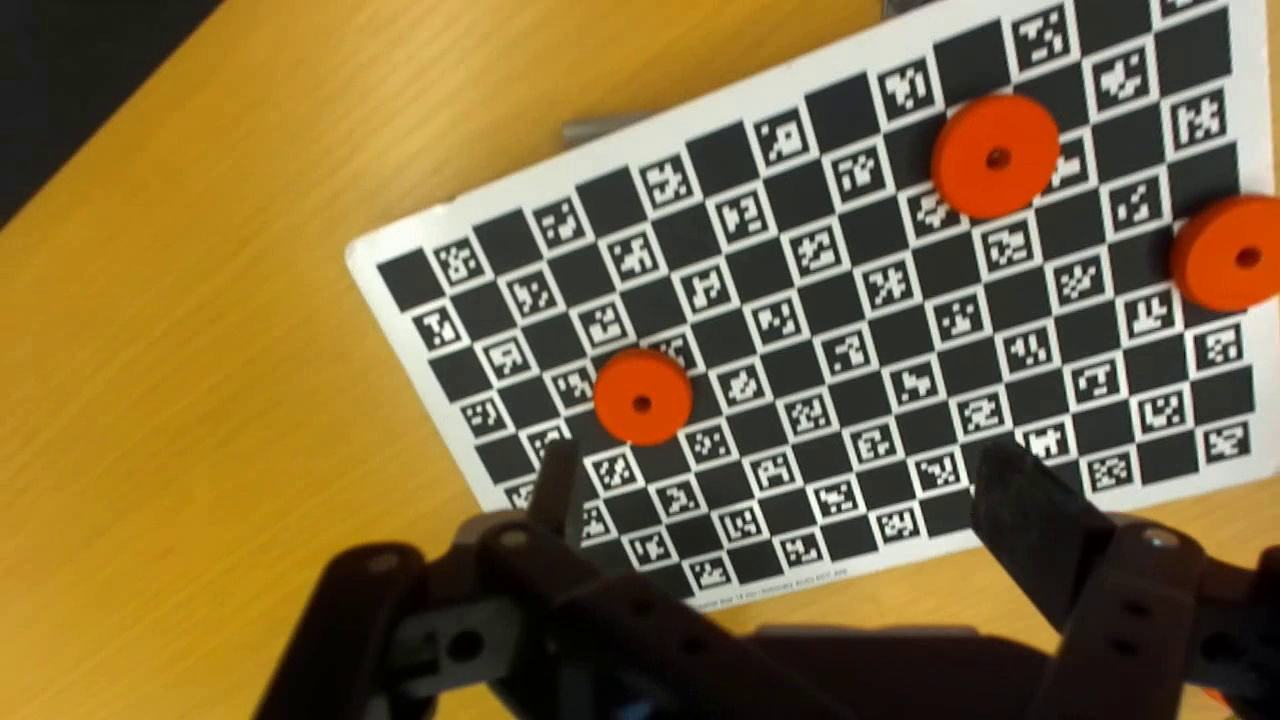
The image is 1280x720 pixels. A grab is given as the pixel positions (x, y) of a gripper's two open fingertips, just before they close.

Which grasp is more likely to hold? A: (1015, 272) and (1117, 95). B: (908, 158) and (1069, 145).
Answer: B

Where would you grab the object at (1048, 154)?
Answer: [[936, 238], [1045, 60]]

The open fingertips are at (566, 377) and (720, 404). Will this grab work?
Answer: Yes

